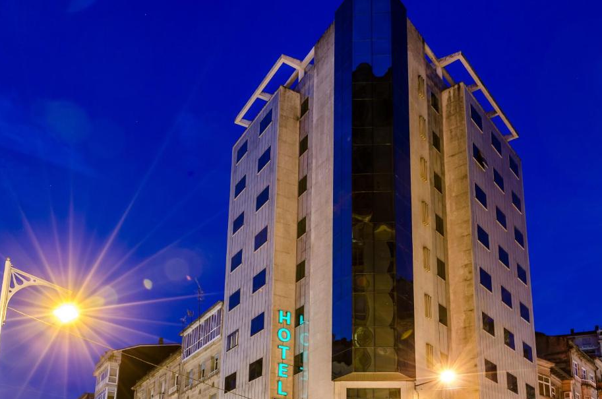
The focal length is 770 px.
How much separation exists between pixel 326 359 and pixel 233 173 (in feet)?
77.3

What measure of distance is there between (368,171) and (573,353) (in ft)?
124

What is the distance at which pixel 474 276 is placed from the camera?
53379 mm

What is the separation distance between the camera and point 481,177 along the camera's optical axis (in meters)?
59.4

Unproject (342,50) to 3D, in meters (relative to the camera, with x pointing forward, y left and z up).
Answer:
(54.44, -2.95, 10.57)

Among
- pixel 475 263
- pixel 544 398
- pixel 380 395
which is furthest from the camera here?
pixel 544 398

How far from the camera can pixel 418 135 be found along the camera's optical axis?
54.8 m

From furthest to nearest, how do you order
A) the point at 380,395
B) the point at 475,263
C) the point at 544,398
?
the point at 544,398 → the point at 475,263 → the point at 380,395

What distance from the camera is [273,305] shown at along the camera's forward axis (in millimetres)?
52569

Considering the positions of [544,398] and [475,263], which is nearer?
[475,263]

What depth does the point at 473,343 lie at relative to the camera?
169 feet

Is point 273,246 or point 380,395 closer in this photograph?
point 380,395

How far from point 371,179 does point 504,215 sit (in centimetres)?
1738

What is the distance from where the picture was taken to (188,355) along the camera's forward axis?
70033mm

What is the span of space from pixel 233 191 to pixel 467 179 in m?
19.9

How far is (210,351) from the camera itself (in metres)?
65.1

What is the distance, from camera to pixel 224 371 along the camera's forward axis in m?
58.3

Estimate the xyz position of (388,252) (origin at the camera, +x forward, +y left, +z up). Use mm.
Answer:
(47814, -5427, -3289)

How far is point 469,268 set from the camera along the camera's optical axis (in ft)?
176

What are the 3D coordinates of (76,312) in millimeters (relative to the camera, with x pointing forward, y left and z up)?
(24897, 7272, -3657)

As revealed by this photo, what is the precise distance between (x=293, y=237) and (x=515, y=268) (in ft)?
63.9

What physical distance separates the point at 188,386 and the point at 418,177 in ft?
97.7

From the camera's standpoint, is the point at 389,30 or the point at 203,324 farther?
the point at 203,324
